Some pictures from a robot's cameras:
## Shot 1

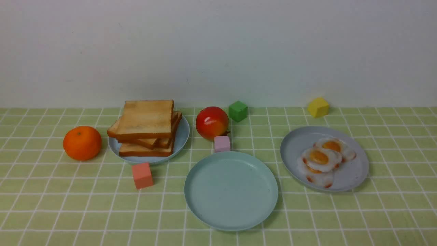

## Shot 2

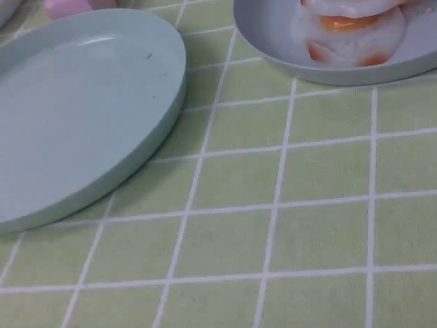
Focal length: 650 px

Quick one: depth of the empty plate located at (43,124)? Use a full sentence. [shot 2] As far as I can tell, the empty plate located at (43,124) is 43.2cm from the camera.
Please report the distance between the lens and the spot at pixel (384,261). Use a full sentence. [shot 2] The spot at pixel (384,261) sits 27.3cm from the camera.
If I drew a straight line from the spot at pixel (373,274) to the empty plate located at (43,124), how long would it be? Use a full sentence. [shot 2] The distance from the spot at pixel (373,274) to the empty plate located at (43,124) is 25.0cm.
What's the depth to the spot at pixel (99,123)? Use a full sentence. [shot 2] The spot at pixel (99,123) is at a depth of 41.2cm.
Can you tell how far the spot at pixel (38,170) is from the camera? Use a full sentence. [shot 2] The range from the camera to the spot at pixel (38,170) is 40.1cm.
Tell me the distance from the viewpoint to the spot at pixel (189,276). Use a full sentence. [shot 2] The picture puts the spot at pixel (189,276) at a depth of 30.7cm.
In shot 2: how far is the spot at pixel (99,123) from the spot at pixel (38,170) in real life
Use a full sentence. A string stretched from the spot at pixel (38,170) to the spot at pixel (99,123) would measure 4.6cm.
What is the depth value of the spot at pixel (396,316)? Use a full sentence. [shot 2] Measured from the camera, the spot at pixel (396,316) is 25.5cm away.
